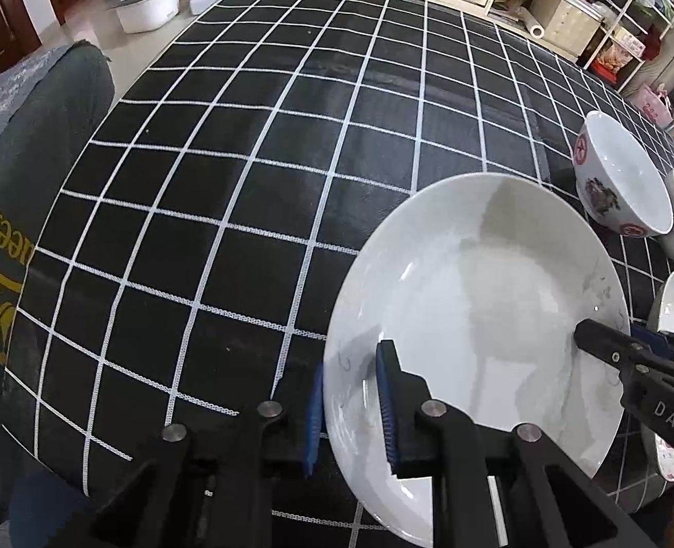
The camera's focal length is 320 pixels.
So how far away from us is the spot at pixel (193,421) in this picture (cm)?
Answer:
About 12.4 centimeters
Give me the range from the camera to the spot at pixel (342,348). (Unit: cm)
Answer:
About 11.0 centimeters
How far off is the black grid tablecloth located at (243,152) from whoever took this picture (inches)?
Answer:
About 6.8 inches
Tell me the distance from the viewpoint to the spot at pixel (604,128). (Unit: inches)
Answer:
About 6.3 inches
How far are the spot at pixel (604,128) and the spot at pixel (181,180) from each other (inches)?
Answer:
About 12.1 inches
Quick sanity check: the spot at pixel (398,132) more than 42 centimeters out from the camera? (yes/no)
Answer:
No
